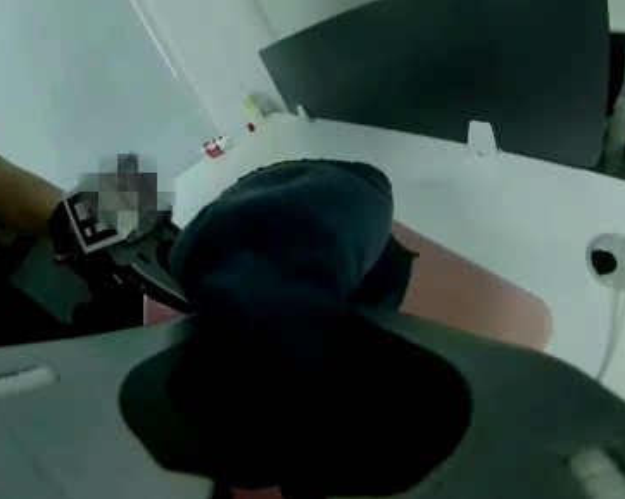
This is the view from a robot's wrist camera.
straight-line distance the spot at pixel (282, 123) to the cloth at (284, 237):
779 mm
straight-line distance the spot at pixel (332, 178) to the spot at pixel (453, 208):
264 mm
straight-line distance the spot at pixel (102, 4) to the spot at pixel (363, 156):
971 mm
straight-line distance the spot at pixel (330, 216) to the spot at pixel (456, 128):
358 mm
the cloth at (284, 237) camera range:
82 mm
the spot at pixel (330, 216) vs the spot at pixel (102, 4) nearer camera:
The spot at pixel (330, 216)
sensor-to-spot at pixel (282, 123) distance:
751 mm
